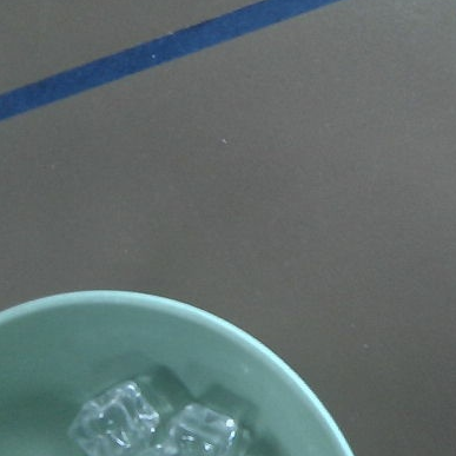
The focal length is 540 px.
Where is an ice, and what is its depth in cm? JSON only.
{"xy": [113, 427], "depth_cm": 17.2}
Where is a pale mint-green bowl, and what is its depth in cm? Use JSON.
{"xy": [6, 387], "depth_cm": 15.7}
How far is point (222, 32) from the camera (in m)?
0.194
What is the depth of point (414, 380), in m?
0.174
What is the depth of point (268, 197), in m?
0.186
